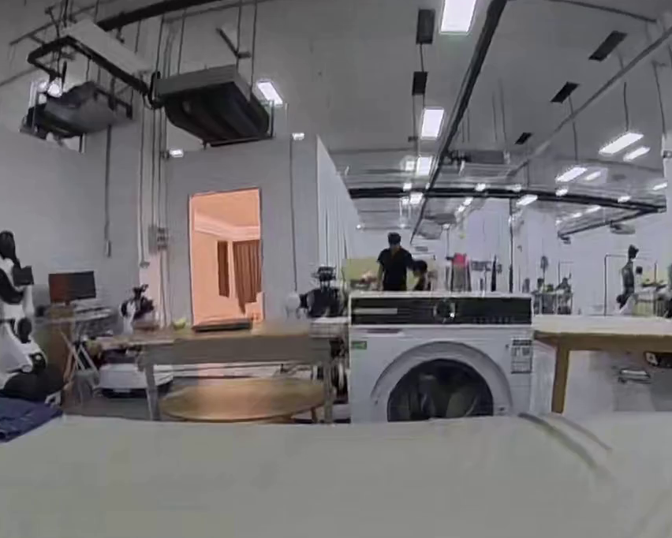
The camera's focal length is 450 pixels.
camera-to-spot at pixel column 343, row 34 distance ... 23.3 feet
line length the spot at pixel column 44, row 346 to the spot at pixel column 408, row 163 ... 23.6 feet
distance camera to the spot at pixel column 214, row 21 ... 21.0 feet
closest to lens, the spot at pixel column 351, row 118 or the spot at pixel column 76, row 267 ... The spot at pixel column 76, row 267
